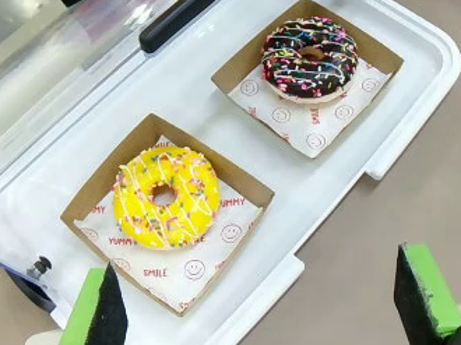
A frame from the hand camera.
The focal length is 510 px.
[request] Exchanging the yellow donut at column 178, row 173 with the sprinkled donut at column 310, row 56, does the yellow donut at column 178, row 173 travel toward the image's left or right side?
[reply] right
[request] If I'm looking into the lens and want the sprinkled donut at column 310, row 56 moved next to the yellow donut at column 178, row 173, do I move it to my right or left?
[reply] right
